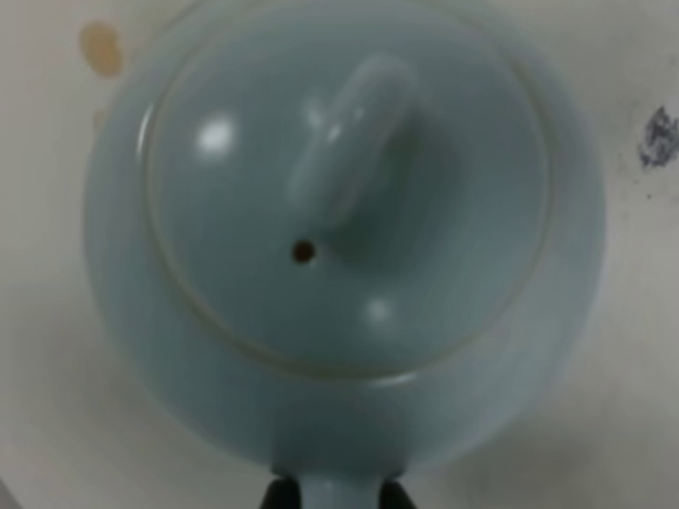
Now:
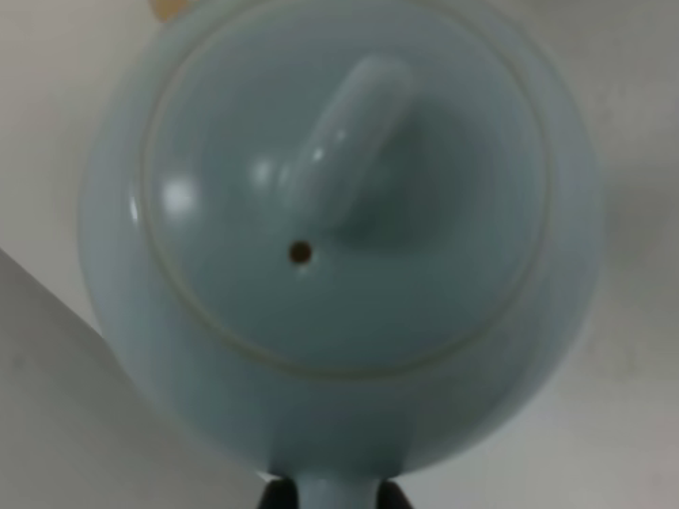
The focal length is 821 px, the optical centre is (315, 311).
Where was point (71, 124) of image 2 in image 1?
out of view
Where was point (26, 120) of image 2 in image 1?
out of view
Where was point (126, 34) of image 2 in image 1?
[55, 71]
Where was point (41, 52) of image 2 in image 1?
out of view
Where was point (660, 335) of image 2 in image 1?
[516, 454]
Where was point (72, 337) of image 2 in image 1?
out of view
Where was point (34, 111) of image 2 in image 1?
out of view
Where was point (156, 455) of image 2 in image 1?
out of view
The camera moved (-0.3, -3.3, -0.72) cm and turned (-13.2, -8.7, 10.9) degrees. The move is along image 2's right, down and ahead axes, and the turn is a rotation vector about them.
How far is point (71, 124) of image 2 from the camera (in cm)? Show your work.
Same point in image 1: out of view, so can't triangulate
Estimated depth ≈ 27.3 cm
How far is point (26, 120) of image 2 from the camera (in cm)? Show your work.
Same point in image 1: out of view, so can't triangulate
Estimated depth ≈ 28.2 cm
